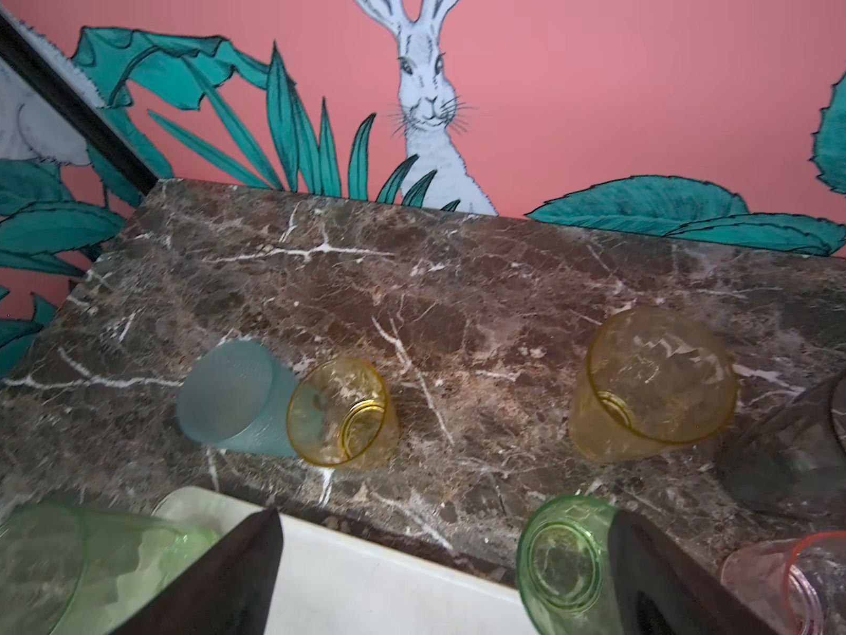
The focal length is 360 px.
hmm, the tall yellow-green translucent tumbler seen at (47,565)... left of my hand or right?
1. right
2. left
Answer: 2. left
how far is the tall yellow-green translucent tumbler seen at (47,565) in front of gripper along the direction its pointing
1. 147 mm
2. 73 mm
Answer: 2. 73 mm
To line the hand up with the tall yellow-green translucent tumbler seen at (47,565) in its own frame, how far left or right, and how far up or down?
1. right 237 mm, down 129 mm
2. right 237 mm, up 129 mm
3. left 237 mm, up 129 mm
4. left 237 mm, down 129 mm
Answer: 4. left 237 mm, down 129 mm
